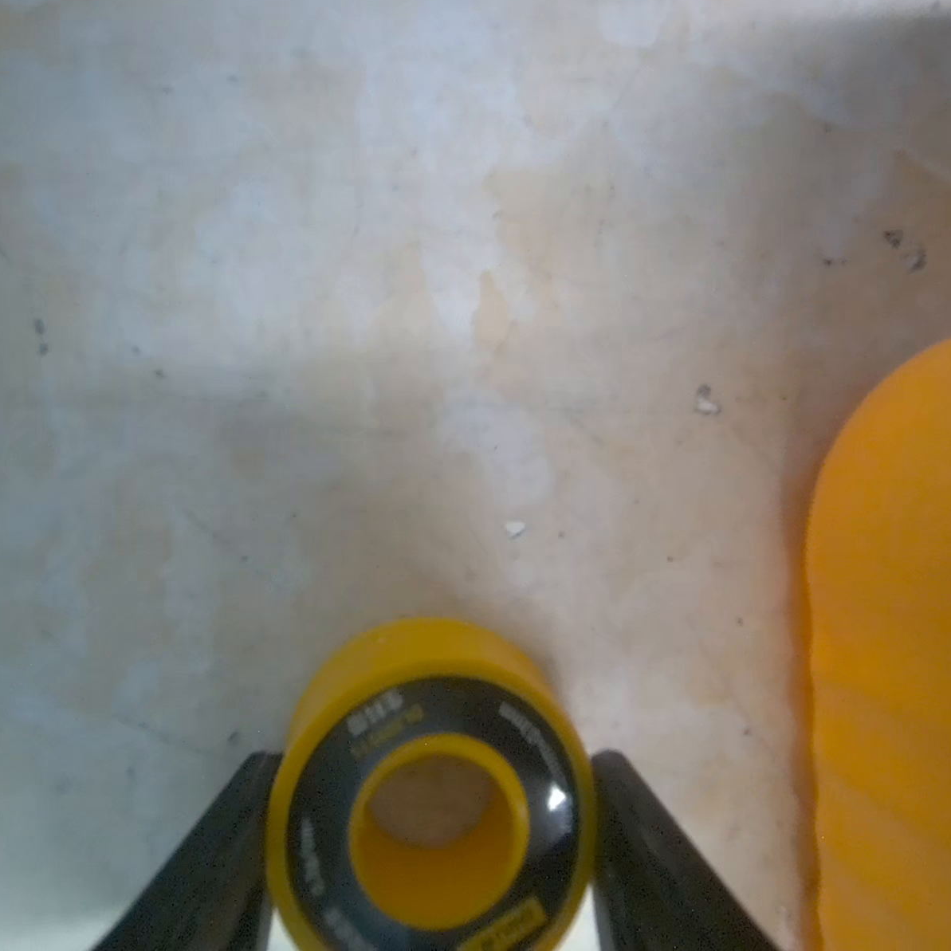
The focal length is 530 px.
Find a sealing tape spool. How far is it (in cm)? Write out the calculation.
Position in the image: (429, 693)
Endpoints: (274, 784), (593, 784)
Size in pixels = 593 − 274 = 319 px
Physical size ≈ 4.7 cm
Depth = focal length × physical size / size in pixels = 530 × 4.7 / 319 = 7.8 cm
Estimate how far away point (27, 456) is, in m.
0.096
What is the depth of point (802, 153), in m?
0.111
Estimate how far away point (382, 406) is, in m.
0.102
